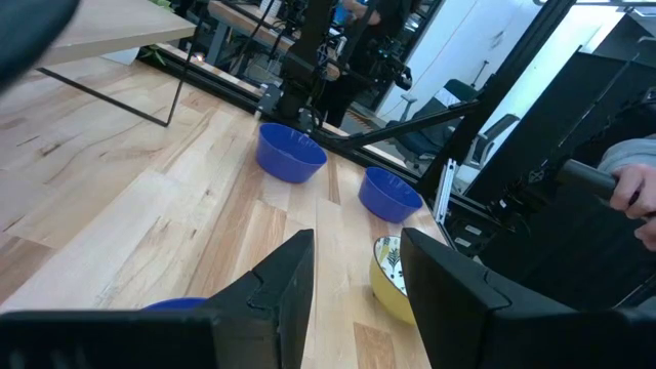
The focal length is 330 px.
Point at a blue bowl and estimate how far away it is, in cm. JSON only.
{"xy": [281, 159], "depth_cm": 49.3}
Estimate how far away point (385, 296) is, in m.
0.356
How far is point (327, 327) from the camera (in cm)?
32.1
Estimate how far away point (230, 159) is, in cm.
49.4
